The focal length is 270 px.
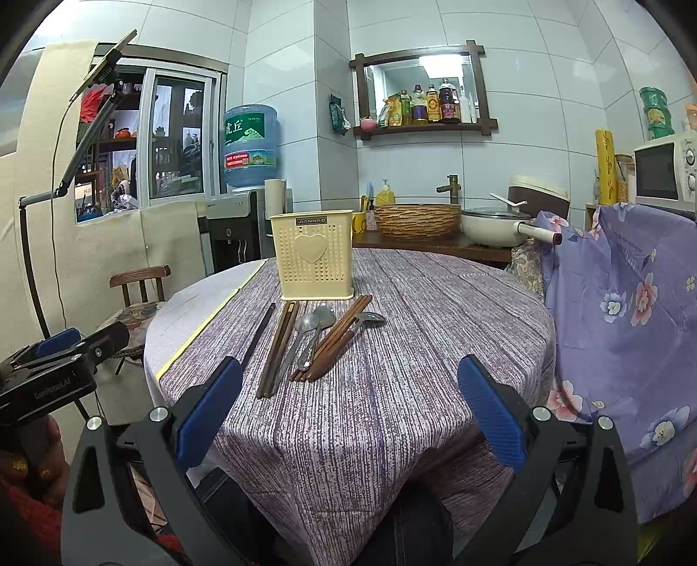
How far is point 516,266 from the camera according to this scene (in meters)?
0.80

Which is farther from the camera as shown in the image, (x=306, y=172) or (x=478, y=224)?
(x=306, y=172)

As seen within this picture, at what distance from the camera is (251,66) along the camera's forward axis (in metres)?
1.09

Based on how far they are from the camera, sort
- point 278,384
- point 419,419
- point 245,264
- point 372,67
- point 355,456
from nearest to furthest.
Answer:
point 355,456 < point 419,419 < point 278,384 < point 245,264 < point 372,67

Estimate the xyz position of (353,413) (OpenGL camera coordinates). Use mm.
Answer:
(3, -115, -213)

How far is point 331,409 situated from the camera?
8.63 inches

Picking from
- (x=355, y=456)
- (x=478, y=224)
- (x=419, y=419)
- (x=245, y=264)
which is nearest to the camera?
(x=355, y=456)

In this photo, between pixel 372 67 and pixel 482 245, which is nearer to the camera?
pixel 482 245

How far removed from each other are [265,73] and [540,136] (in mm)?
1472

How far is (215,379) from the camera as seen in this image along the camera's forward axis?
0.292 ft

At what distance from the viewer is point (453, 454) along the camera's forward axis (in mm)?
204

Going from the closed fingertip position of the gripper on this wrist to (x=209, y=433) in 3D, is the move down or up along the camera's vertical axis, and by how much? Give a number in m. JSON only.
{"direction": "down", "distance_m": 0.019}

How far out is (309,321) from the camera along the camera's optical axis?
37.1 cm

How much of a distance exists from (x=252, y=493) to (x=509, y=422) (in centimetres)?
28.1

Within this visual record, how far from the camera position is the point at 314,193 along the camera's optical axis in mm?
1160

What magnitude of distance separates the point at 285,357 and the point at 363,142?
4.581 feet

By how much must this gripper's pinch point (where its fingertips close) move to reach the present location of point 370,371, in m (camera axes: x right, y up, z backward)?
(0.021, -0.059, -0.144)

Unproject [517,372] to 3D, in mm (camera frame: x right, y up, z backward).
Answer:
(182, -99, -237)

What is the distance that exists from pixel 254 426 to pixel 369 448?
99mm

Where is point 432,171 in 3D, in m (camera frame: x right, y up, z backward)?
(0.432, 0.566, -1.263)

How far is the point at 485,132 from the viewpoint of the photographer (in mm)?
1048

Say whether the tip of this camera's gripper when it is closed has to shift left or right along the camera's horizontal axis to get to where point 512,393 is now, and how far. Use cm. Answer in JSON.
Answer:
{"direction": "right", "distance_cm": 5.7}

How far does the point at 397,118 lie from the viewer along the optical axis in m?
1.17

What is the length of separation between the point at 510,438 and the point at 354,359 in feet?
0.80

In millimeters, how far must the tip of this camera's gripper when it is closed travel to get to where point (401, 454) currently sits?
116

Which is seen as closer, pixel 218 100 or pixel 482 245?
pixel 482 245

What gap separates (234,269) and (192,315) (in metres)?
0.32
